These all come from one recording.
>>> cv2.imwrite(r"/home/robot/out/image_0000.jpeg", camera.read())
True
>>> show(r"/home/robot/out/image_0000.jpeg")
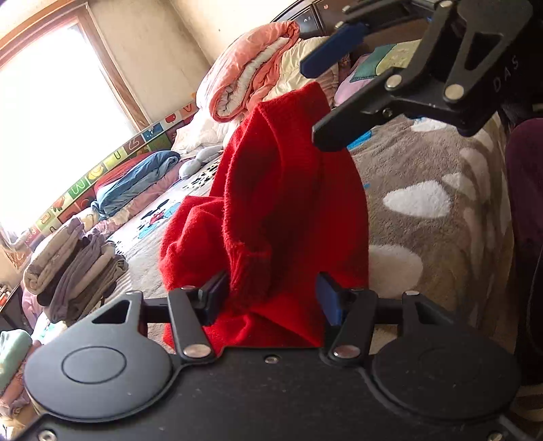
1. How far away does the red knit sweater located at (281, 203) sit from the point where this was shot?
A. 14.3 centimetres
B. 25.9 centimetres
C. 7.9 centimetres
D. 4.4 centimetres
A
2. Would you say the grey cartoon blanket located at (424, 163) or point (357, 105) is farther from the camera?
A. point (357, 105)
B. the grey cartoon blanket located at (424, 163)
B
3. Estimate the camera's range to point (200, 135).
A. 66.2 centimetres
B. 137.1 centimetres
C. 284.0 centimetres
B
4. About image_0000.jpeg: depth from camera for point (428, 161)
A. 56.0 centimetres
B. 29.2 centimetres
B
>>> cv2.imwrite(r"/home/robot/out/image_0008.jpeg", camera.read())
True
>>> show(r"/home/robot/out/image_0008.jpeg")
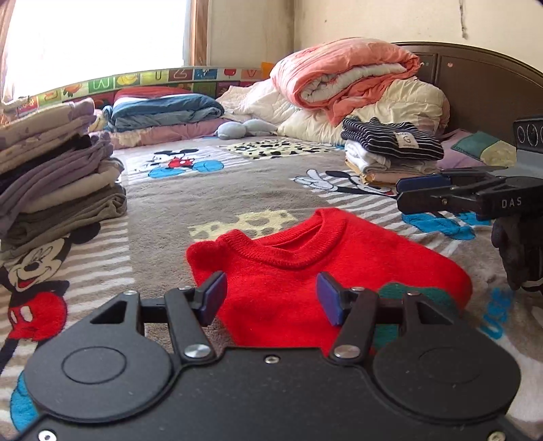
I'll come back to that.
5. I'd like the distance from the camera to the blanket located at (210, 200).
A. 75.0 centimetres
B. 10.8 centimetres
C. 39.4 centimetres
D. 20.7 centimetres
C
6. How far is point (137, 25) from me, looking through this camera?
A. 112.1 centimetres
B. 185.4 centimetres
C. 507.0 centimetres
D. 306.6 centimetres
A
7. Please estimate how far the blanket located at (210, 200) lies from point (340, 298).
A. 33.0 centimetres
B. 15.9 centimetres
A
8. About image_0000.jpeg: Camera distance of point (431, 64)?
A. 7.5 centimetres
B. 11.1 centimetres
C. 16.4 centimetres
A
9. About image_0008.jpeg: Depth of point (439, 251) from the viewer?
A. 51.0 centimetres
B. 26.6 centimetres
B
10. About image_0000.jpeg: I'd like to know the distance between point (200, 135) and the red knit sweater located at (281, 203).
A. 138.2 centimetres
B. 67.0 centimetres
A
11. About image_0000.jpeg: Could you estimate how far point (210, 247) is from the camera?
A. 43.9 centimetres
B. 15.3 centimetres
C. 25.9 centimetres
B
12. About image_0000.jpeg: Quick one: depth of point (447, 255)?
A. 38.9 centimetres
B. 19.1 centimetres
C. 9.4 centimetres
B
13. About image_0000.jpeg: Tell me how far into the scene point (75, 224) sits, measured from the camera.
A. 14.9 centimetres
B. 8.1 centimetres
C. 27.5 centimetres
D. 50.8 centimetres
D
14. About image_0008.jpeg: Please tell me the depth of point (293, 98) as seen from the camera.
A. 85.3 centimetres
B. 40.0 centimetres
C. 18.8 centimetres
A
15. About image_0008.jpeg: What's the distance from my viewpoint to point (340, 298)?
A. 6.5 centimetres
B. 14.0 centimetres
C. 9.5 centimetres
C
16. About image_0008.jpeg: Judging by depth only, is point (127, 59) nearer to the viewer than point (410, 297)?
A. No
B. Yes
A
